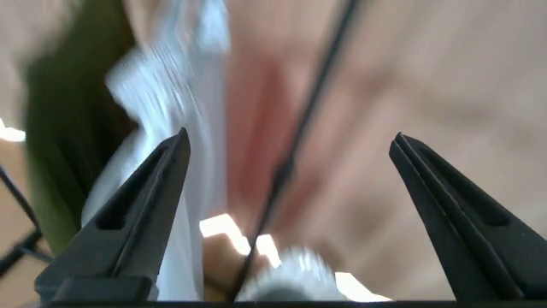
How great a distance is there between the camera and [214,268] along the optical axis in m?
1.025

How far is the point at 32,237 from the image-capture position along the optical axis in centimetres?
96.9

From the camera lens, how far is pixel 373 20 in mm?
553

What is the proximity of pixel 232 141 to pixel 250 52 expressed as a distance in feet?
1.069

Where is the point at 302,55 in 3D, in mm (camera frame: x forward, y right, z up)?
(645, 74, 230)

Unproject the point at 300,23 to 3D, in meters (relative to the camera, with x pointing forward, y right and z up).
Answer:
(0.591, 0.063, 0.279)

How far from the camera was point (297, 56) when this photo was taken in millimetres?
651

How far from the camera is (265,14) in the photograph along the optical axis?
593 millimetres

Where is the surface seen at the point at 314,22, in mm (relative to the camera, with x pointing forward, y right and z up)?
(582, 90, 276)

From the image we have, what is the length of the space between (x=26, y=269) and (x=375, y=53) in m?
1.253

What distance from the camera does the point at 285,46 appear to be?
637 millimetres

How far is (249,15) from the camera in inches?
23.72

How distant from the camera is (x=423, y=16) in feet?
1.729

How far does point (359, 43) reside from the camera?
0.591 m

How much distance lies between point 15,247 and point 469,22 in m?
1.445

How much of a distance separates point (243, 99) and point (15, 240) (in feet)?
3.154
